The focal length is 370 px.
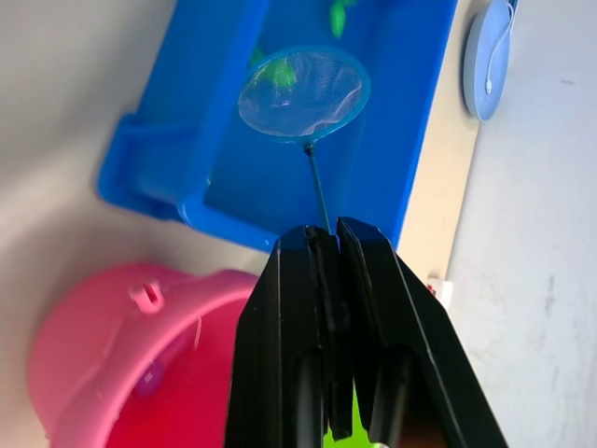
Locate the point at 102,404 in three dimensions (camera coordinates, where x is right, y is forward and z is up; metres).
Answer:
(-0.059, 0.109, -0.055)

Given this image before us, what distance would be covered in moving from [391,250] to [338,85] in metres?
0.144

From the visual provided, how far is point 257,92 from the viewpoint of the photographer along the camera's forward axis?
0.611ft

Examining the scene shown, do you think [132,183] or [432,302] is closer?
[432,302]

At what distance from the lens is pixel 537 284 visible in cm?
60.1

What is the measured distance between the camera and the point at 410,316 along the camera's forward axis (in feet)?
0.198

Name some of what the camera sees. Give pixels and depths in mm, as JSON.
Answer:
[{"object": "pink bucket", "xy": [140, 365], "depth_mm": 113}]

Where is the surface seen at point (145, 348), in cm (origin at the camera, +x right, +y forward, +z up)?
(-4.9, 11.5, -4.0)

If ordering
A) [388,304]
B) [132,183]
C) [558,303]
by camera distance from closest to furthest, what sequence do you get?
[388,304], [132,183], [558,303]

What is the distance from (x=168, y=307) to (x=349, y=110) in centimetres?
12.7

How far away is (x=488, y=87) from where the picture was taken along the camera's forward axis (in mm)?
640

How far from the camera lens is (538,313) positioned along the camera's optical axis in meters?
0.592

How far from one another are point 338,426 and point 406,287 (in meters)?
0.028

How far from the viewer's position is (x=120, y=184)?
7.78 inches

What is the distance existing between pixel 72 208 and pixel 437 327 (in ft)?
0.627

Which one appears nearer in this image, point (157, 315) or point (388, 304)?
point (388, 304)

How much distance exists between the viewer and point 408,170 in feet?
0.929

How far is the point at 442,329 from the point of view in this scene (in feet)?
0.198
